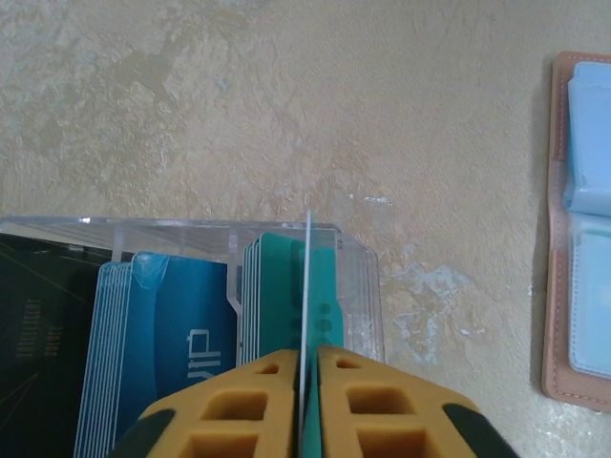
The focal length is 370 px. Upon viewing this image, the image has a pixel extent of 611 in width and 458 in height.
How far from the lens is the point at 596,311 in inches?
5.64

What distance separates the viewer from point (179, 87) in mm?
191

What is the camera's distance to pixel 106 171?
0.590 ft

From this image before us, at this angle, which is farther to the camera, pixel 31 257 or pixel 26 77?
pixel 26 77

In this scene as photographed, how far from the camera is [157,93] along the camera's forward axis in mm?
191

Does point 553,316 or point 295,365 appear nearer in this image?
point 295,365

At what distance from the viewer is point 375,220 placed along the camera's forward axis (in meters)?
0.166

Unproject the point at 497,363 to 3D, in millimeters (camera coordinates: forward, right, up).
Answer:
(147, 78, -55)

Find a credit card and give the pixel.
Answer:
(307, 287)

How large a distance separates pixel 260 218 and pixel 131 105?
0.303ft

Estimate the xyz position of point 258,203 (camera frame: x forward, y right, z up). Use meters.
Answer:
(0.171, -0.020, 0.010)

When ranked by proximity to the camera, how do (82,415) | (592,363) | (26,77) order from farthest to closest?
(26,77), (592,363), (82,415)

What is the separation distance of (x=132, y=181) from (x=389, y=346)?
139 mm

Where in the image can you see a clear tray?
[192, 228]

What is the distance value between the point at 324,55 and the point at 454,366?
15.9 centimetres

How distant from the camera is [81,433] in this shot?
9.1 centimetres

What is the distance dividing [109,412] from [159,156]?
0.398ft

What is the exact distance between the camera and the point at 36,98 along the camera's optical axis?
194 millimetres

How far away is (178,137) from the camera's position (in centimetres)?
18.3
